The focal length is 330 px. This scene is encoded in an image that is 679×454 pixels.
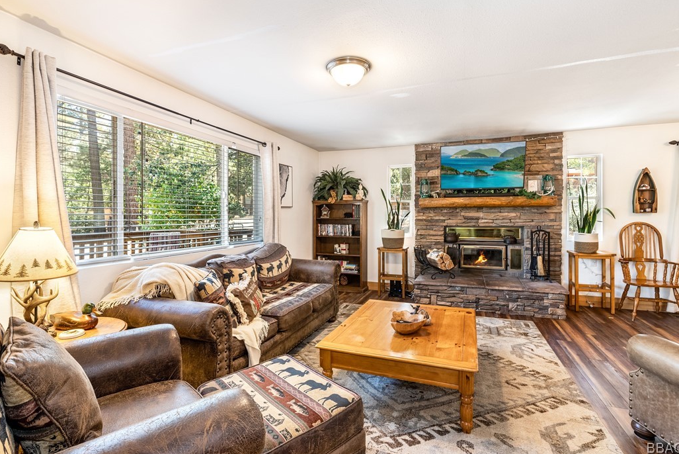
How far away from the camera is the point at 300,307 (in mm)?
2920

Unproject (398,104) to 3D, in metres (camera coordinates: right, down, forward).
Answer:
(0.62, -1.28, 3.42)

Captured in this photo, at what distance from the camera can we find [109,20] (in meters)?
1.98

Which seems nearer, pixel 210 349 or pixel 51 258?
pixel 51 258

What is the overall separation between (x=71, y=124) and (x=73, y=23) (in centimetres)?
65

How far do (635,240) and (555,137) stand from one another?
1.67m

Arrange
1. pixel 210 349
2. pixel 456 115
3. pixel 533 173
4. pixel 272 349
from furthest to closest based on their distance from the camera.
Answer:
pixel 533 173, pixel 456 115, pixel 272 349, pixel 210 349

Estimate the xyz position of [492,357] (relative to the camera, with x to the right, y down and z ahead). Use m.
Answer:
(1.32, 1.12, 2.85)

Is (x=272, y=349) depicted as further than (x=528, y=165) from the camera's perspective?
No

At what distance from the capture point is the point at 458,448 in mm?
1745

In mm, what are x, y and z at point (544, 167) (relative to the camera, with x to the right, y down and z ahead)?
(2914, -843, 4671)

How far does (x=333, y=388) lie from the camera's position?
153 cm

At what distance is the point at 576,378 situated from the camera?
2.49 meters

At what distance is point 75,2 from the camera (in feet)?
5.96

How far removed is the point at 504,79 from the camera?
9.16 ft

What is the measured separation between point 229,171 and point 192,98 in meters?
0.87

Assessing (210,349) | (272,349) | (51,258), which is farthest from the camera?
(272,349)

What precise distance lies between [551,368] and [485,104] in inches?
99.8

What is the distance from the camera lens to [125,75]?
259 centimetres

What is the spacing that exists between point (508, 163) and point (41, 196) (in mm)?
5157

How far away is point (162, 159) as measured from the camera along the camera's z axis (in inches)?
117

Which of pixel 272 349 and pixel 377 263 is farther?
pixel 377 263

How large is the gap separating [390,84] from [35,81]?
249 cm
